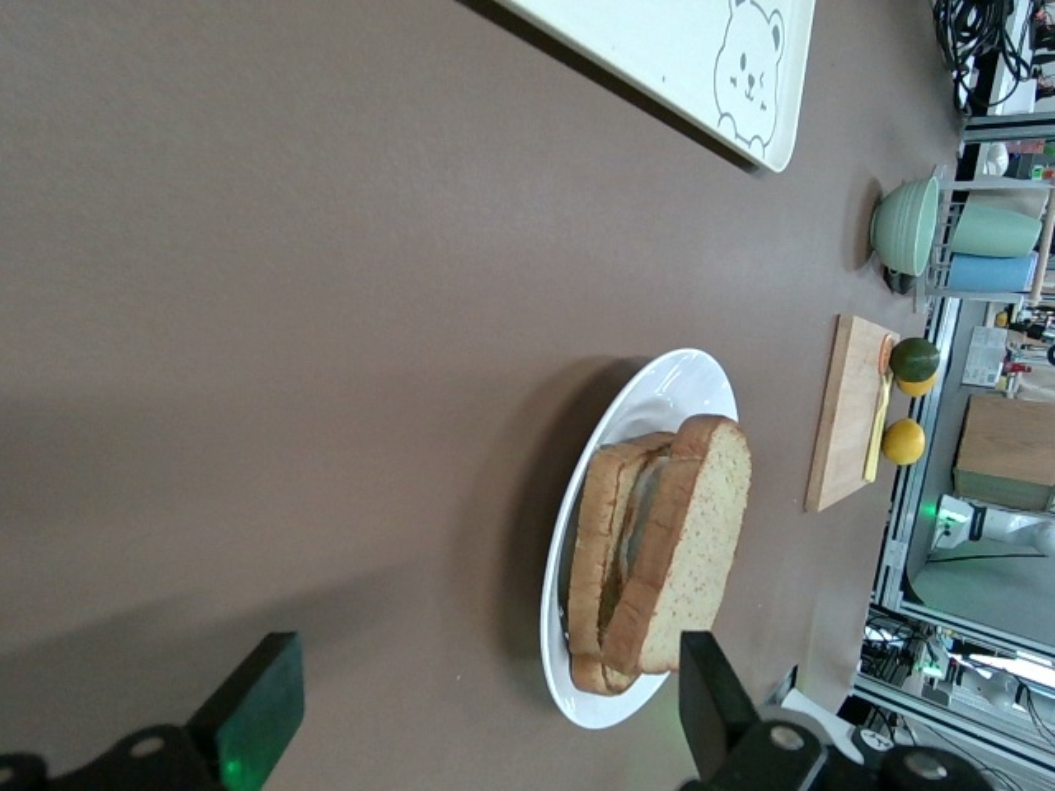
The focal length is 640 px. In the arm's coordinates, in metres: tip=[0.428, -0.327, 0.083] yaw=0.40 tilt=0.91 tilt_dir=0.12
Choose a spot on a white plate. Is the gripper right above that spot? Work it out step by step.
White plate: at (683, 383)
Spot straight below the gripper: (304, 539)
Gap right in the picture ~ 0.236 m
Gap up in the picture ~ 0.003 m
Picture right, in the arm's axes = (cos(yaw), sin(yaw)) = (cos(0.40), sin(0.40)) = (0.921, 0.389)
Picture up, in the arm's axes = (-sin(yaw), cos(yaw)) = (-0.389, 0.921)
Move = gap right * picture right + gap up * picture up = 0.236 * (0.921, 0.389) + 0.003 * (-0.389, 0.921) = (0.216, 0.095) m
Target = tip + move = (0.428, -0.327) + (0.216, 0.095) = (0.644, -0.232) m
Distance to move = sqrt(0.216**2 + 0.095**2) = 0.236 m
Lined up (within 0.02 m)? 0.236 >= 0.02, so no
